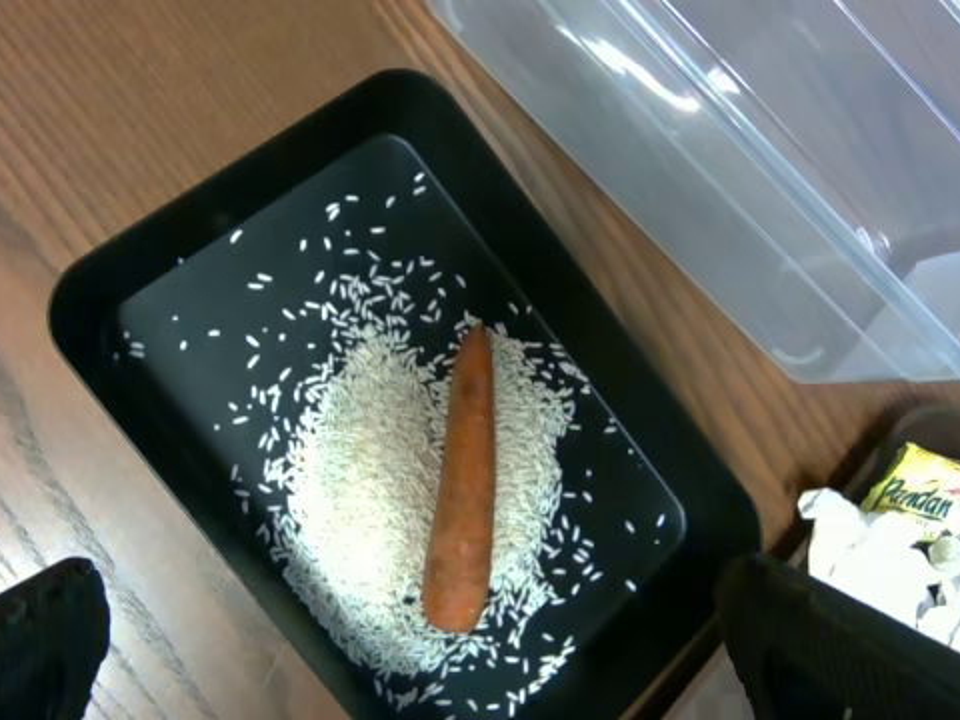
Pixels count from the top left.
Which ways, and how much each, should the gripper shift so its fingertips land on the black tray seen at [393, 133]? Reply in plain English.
Looks like 0.8 centimetres to the left, 3.4 centimetres up and 25.0 centimetres forward.
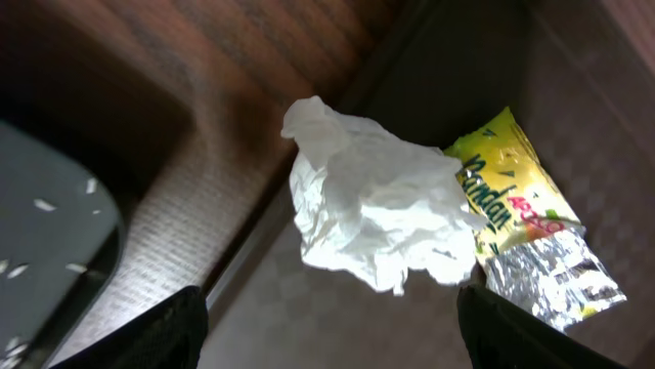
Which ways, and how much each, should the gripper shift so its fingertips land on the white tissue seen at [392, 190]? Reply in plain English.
Looks like 2.3 centimetres to the right, 1.9 centimetres up and 3.4 centimetres forward.
